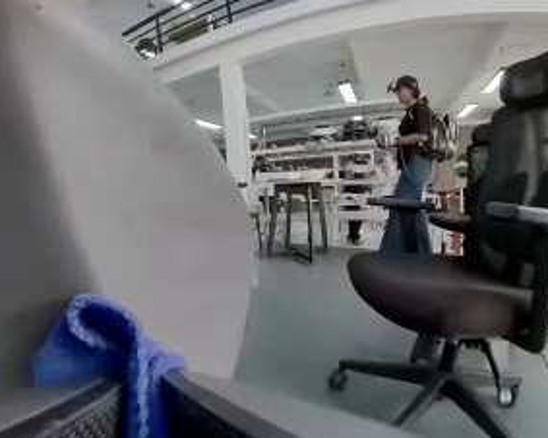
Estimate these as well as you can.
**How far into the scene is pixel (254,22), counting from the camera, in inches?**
124

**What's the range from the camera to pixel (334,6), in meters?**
2.90

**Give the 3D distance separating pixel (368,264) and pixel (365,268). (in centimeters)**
4

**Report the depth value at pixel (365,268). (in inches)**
35

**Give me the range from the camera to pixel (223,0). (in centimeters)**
367

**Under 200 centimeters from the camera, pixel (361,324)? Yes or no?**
yes

